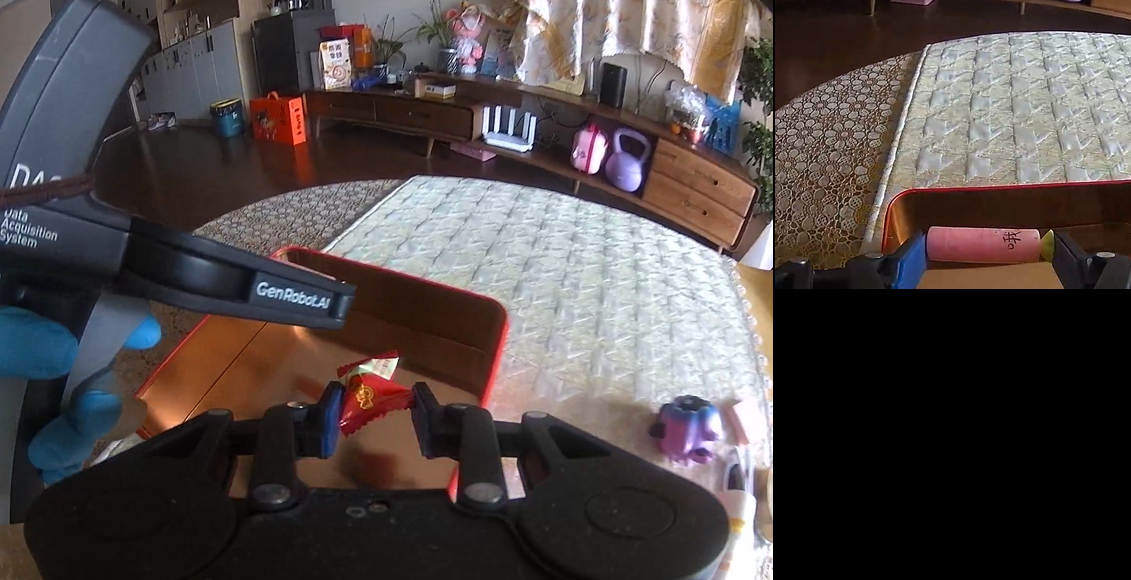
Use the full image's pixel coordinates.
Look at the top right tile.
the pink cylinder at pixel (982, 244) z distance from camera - 0.147 metres
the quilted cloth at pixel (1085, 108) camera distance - 0.354 metres
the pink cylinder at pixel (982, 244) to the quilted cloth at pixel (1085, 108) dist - 0.258 metres
